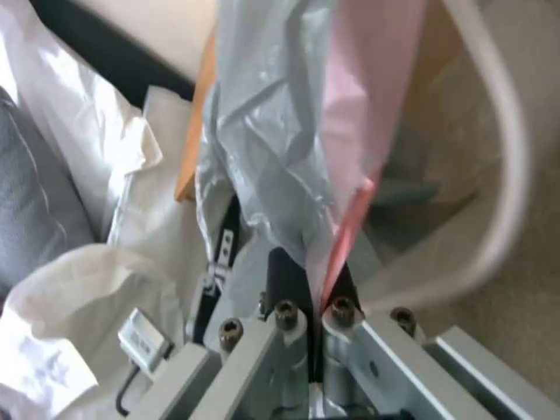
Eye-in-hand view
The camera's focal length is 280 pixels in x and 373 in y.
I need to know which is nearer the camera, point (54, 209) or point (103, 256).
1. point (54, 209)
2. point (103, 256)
2
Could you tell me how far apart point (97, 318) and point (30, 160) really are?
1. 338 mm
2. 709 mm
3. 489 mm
1
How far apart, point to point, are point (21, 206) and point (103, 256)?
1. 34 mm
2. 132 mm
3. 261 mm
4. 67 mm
3
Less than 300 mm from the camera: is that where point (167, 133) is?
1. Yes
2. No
2
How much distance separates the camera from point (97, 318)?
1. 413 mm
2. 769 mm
1
